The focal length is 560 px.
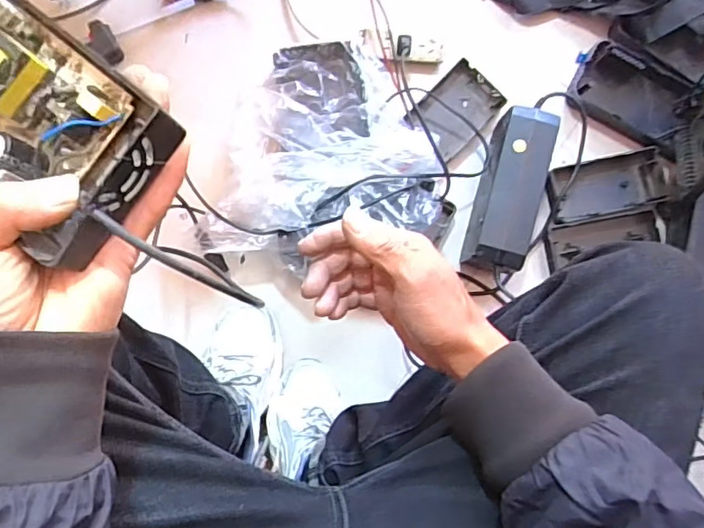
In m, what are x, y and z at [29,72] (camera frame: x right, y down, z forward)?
(-0.161, -0.096, 0.282)

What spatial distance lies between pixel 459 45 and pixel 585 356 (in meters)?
0.563

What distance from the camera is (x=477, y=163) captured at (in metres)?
0.821

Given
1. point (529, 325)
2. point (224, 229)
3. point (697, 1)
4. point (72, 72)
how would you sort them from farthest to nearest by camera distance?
1. point (697, 1)
2. point (224, 229)
3. point (529, 325)
4. point (72, 72)

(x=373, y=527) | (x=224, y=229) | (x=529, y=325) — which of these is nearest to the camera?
(x=373, y=527)

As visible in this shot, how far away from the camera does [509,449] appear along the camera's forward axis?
0.353 m

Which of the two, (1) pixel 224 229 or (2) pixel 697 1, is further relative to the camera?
(2) pixel 697 1

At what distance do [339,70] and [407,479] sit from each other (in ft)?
1.906

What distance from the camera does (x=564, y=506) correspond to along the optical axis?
0.317 meters

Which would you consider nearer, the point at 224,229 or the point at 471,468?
the point at 471,468

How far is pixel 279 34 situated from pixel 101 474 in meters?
0.688

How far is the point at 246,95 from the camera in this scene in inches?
28.94

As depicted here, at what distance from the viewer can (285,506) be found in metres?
0.364

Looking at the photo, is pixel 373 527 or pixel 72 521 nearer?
pixel 72 521

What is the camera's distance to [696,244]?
2.630 feet

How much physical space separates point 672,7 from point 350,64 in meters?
0.452

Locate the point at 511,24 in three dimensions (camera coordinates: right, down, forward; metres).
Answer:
(0.235, -0.352, 0.840)

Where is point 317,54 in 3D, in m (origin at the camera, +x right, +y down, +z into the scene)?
(-0.047, -0.291, 0.789)

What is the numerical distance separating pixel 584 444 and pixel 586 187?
1.877 feet

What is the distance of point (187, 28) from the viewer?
2.700 feet

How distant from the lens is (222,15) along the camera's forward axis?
0.824 m

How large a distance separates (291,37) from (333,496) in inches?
25.69

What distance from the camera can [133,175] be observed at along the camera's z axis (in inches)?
10.79
